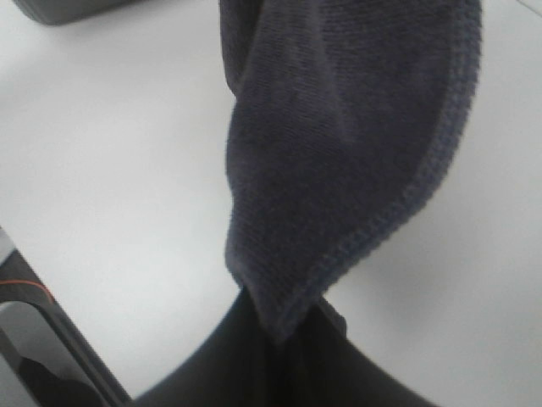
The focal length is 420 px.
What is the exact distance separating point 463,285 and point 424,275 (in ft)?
0.114

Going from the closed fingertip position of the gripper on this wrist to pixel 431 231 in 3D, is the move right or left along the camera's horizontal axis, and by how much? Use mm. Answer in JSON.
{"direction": "right", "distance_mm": 152}

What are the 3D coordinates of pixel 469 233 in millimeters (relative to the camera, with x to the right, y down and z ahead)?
(187, 42, 402)

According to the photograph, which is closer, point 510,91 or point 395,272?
point 395,272

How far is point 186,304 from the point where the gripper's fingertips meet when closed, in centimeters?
29.1

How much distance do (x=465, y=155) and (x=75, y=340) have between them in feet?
1.336

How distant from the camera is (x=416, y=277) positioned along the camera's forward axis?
0.391m

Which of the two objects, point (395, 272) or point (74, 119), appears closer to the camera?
point (395, 272)

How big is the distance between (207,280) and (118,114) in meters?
0.208

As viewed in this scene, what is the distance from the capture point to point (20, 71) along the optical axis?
1.604 feet

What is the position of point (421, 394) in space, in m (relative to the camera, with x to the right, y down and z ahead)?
(0.127, 0.173, 0.361)

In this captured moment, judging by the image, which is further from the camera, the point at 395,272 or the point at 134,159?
the point at 134,159

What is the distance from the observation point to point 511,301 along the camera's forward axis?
381 millimetres

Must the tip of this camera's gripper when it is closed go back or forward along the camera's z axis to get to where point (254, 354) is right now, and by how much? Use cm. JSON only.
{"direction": "back", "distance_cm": 4.5}

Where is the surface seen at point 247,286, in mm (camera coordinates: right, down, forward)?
(-6, 23, 101)

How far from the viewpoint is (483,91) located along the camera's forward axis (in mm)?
451

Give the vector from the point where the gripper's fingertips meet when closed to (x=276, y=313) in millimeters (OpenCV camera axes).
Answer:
(1, -5, -31)

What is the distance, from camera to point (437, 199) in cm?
41.4

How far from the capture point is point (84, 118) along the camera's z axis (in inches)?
18.25

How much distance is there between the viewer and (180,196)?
42.7 cm

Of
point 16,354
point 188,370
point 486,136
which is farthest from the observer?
point 486,136

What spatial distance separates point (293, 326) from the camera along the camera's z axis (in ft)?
0.281

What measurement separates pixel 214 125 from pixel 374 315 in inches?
9.77

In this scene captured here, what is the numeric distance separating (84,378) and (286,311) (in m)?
0.353

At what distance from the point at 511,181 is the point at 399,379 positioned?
21.7cm

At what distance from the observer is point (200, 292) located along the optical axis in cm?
39.4

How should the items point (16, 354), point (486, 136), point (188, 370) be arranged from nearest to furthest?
1. point (188, 370)
2. point (16, 354)
3. point (486, 136)
